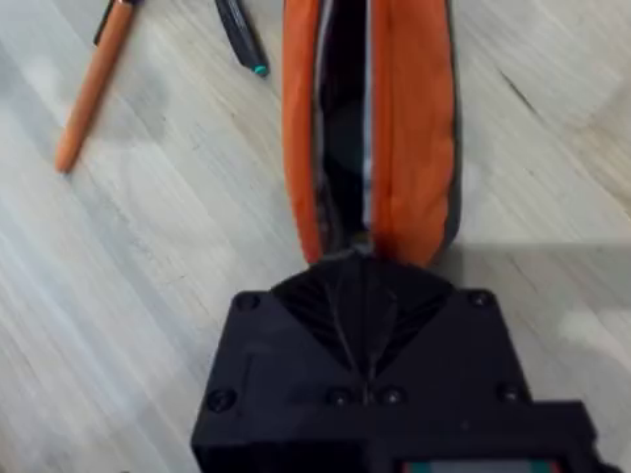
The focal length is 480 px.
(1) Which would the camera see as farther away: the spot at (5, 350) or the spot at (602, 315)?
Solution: spot at (5, 350)
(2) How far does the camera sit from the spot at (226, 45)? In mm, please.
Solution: 297
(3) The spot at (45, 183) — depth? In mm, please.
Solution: 328
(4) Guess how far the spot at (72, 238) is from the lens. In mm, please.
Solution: 322
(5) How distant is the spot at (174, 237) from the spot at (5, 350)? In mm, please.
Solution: 138
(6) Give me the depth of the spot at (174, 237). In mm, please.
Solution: 304
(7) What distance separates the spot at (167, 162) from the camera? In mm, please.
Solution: 306
